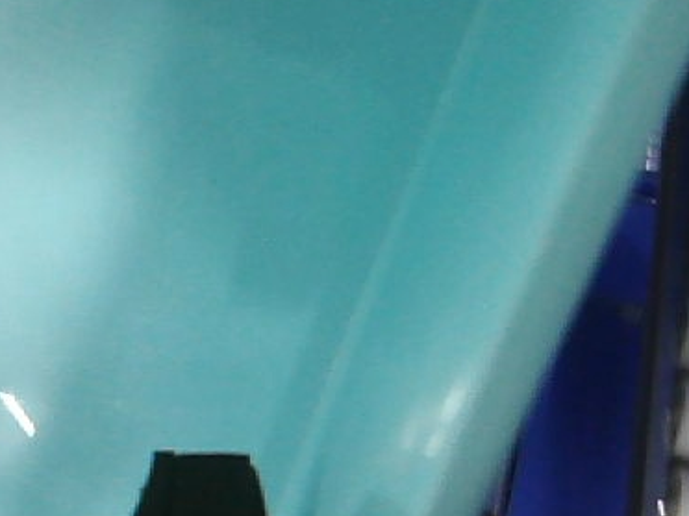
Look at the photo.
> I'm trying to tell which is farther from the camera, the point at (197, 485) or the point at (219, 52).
point at (219, 52)
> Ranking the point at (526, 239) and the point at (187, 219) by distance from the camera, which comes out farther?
point at (187, 219)
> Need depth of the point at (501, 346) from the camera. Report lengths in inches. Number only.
3.9
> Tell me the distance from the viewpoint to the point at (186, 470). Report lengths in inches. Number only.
4.0
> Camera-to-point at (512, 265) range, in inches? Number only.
3.6
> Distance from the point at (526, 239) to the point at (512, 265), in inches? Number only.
0.1
